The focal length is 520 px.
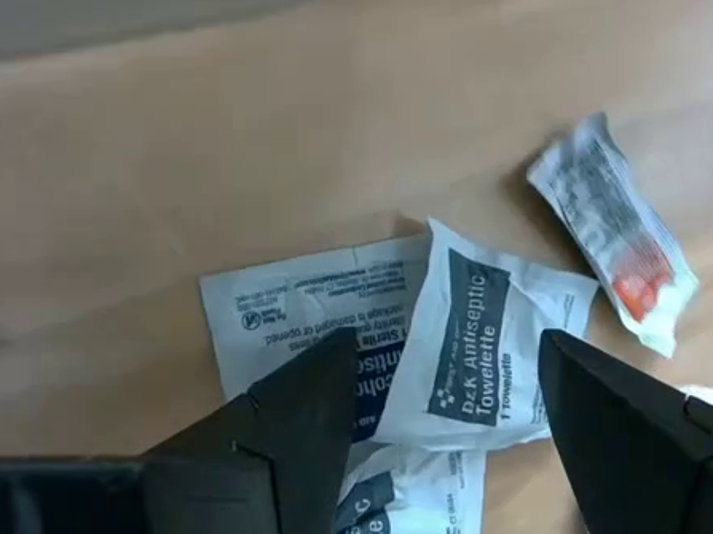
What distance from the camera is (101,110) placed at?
0.10 m

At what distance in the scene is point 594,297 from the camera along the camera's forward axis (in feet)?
0.42

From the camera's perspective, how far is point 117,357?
10.0 cm

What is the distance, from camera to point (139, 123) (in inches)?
3.92

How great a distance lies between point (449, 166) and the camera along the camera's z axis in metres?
0.12

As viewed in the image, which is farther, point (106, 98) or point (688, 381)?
point (688, 381)

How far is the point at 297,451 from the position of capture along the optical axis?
67 millimetres

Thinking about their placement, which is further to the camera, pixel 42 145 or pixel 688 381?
pixel 688 381

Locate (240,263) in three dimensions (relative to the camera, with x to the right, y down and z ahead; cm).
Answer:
(-2.3, -0.1, 10.5)

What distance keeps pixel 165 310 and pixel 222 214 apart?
0.02 metres

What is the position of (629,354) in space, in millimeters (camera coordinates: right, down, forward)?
(74, 24, 133)

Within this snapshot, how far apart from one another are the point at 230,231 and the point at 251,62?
34mm

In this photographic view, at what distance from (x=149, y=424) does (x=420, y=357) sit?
5.4cm

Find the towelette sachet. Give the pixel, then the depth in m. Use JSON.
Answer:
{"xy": [466, 359], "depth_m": 0.113}

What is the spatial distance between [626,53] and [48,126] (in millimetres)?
134

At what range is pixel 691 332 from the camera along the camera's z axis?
0.459 ft

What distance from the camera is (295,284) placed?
4.17 inches

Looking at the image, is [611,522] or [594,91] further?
[594,91]
